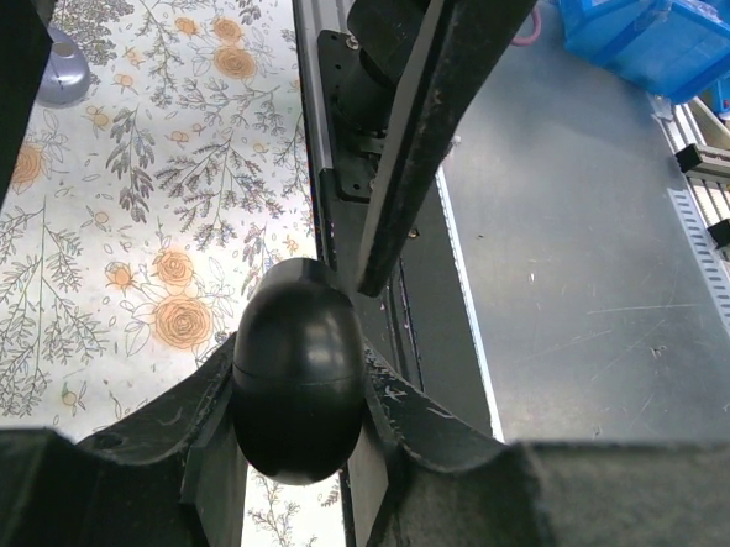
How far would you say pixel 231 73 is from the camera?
47.9 cm

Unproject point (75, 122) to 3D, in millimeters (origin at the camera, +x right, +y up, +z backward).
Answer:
(-225, 118, -390)

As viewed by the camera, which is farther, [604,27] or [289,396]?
[604,27]

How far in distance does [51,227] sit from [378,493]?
1.171ft

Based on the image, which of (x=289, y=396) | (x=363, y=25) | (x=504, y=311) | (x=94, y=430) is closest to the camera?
(x=289, y=396)

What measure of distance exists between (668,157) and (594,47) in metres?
0.172

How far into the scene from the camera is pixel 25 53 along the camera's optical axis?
0.114m

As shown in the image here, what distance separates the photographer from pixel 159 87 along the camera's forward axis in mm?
438

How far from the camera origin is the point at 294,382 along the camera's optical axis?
85 millimetres

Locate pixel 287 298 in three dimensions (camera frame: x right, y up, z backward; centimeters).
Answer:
(-1.4, -0.4, -9.2)

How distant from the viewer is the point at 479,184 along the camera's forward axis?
21.77 inches

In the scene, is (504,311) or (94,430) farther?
(504,311)

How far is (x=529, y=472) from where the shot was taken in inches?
1.38

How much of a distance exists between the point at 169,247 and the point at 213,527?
33.1cm

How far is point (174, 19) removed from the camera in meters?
0.477

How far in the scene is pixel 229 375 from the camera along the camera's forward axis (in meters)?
0.105

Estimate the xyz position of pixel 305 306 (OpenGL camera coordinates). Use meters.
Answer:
(-0.011, -0.006, -0.092)

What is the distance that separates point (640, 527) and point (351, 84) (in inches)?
18.86

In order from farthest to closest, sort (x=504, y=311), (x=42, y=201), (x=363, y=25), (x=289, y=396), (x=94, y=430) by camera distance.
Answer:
1. (x=504, y=311)
2. (x=363, y=25)
3. (x=42, y=201)
4. (x=94, y=430)
5. (x=289, y=396)

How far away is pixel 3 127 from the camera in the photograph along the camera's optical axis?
0.363 feet

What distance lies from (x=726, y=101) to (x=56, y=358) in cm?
292.3

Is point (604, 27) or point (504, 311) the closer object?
point (504, 311)

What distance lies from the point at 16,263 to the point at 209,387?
311 mm
